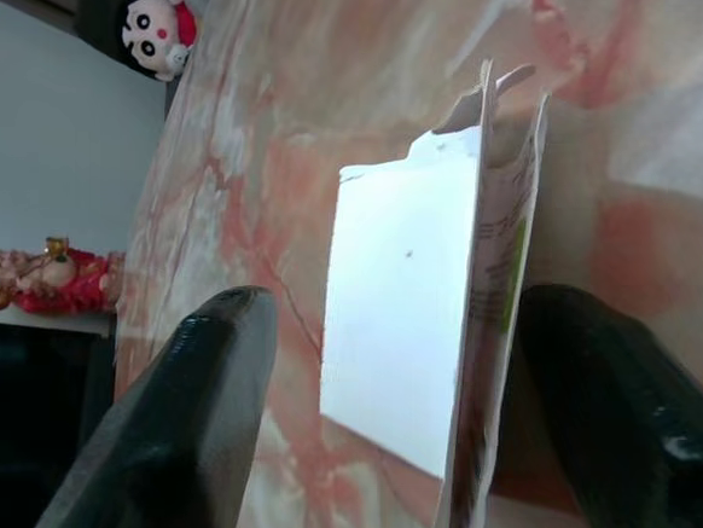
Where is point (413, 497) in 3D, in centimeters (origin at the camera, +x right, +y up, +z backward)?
(1.7, -6.4, -13.2)

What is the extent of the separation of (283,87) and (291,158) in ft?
0.20

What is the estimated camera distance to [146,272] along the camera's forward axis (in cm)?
54.4

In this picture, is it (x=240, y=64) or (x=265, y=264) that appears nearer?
(x=265, y=264)

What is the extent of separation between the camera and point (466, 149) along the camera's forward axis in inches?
4.91

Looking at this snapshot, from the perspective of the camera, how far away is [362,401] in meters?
0.14

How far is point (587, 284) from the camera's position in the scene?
10.1cm

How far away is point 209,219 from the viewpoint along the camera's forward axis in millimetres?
369

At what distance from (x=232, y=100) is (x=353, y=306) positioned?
0.29 m

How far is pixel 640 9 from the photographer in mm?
106

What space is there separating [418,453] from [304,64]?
0.22 m

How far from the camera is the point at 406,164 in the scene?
0.488 ft

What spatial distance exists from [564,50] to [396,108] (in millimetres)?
72

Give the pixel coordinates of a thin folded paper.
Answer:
(437, 340)

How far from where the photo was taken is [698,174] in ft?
0.29

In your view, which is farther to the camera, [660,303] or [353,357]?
[353,357]

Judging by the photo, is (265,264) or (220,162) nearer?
(265,264)

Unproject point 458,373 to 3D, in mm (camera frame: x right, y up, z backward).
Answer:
(23, -24, -105)
